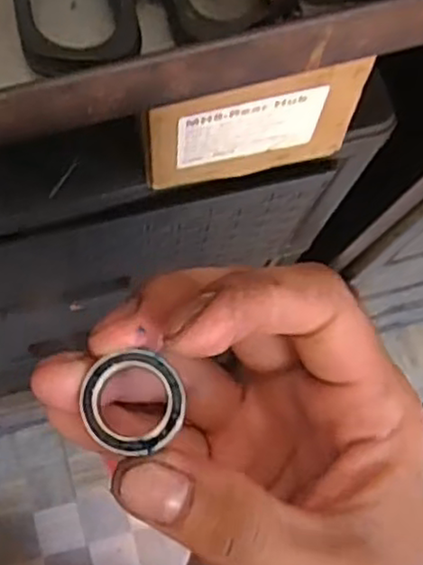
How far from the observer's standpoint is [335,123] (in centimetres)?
31.1

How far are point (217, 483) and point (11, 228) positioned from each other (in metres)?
0.224

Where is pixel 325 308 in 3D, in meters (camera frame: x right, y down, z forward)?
(0.028, 0.007, 0.183)

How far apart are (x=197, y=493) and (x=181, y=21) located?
0.142 meters

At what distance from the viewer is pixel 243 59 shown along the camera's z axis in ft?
0.710

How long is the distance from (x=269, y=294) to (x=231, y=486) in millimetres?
47

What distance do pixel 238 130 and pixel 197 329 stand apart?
0.515 ft

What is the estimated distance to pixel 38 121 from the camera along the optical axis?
20.7 cm

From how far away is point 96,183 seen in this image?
34.5cm

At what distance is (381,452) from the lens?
0.193 m

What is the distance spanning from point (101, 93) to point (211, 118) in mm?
81

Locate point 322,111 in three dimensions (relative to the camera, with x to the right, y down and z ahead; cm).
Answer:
(4.3, -6.8, 29.9)

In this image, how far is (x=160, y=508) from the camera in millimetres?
159

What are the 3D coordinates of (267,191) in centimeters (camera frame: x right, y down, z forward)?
(2.8, -4.7, 38.0)

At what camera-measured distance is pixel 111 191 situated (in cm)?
34.8

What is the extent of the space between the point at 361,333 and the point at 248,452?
0.053 meters

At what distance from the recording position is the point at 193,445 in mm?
212

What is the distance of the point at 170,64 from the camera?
8.17 inches
